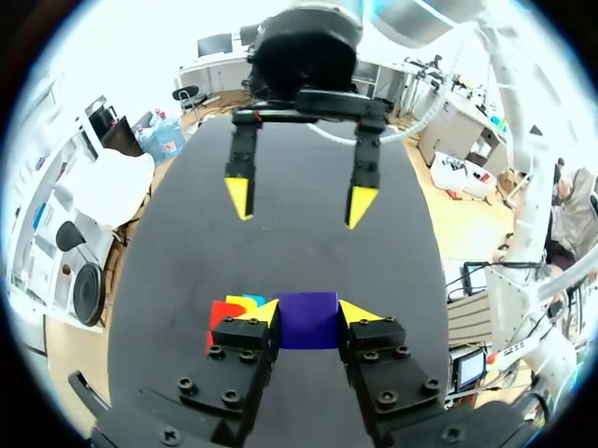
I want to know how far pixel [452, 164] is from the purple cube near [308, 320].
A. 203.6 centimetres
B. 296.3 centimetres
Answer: A
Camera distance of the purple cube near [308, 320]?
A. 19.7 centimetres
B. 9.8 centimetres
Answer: B
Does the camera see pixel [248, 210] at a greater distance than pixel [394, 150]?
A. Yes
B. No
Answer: B
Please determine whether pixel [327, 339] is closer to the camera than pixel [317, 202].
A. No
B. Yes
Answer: B
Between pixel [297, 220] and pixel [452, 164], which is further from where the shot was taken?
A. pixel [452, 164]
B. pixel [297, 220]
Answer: A
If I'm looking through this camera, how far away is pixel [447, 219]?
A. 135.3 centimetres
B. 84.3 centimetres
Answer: A
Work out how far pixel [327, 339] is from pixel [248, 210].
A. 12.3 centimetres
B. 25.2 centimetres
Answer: A
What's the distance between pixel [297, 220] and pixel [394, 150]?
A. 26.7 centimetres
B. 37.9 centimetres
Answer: B
